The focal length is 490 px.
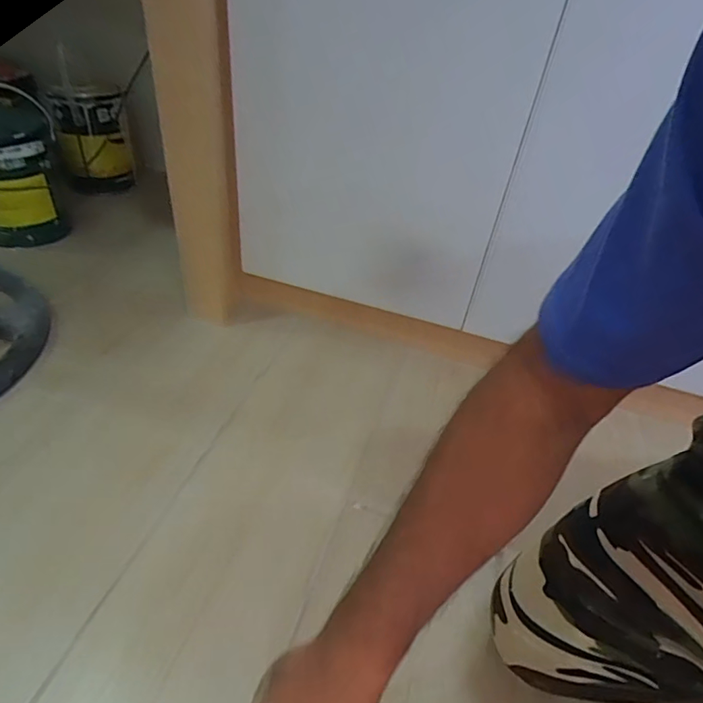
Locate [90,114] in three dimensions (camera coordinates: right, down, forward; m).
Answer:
(-0.522, -0.475, 0.976)

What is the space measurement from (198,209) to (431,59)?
40.3cm

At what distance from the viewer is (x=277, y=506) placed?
597 millimetres

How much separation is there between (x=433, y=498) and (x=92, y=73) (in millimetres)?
1108

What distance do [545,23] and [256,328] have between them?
1.878ft

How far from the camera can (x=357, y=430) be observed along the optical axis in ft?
2.344

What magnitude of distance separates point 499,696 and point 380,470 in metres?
0.276

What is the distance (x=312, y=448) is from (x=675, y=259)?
1.752ft

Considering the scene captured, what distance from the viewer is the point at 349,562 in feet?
1.821

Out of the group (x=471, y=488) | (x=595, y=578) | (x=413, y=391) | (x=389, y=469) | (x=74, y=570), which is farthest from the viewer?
(x=413, y=391)

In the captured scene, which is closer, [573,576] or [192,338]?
[573,576]

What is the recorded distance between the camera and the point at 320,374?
0.774 meters

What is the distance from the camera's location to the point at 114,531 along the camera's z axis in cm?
56.8

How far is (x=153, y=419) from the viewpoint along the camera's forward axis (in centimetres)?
70.1

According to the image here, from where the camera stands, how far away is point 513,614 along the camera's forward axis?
0.451m

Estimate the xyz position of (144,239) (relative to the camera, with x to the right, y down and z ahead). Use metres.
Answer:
(-0.462, -0.249, 1.088)

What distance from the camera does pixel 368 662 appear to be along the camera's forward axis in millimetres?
282

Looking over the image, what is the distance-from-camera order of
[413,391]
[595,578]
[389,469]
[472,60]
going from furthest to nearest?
[413,391] > [389,469] > [472,60] > [595,578]

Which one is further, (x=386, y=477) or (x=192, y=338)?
(x=192, y=338)

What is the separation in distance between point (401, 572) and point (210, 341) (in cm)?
58.5

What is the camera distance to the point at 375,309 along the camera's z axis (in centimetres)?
78.8

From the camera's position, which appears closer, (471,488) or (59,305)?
(471,488)

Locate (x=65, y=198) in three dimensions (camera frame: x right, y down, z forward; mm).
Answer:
(-597, -320, 1016)
